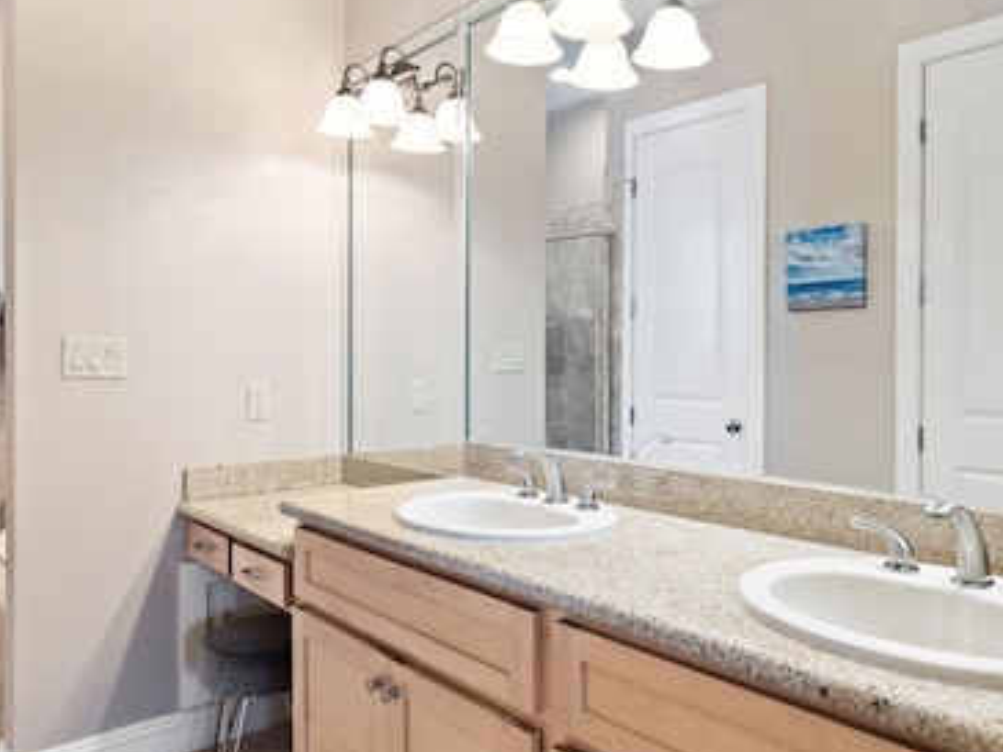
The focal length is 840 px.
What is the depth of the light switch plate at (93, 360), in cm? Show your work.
Opposite edges: (60, 357), (127, 357)
Physical size ≈ 17.9 cm
Size in the image = 127 − 60 = 67 px
Distance from the camera = focal length × physical size / size in the image = 840 × 17.9 / 67 = 224.4 cm
